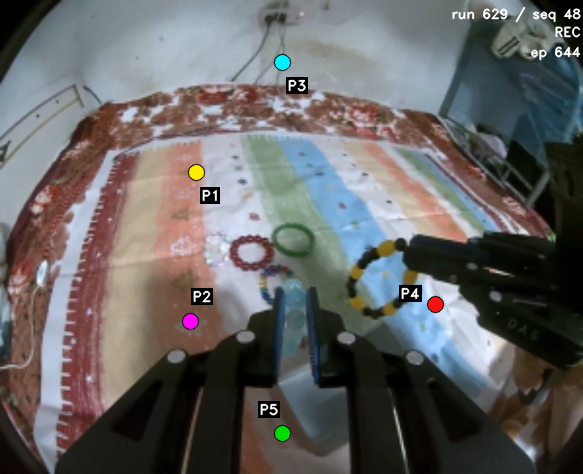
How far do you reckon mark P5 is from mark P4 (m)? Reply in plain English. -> Taking depth into account, mark P5 and mark P4 are 0.324 m apart.
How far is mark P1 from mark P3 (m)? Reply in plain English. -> Going straight from mark P1 to mark P3 covers 0.758 m.
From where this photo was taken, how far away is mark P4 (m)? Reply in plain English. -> The camera sees mark P4 at a depth of 0.334 m.
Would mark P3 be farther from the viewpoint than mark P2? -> Yes
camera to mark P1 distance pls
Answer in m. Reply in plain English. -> Looking through the camera, mark P1 is about 0.462 m away.
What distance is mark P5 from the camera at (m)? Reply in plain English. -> The distance from the camera to mark P5 is 0.179 m.
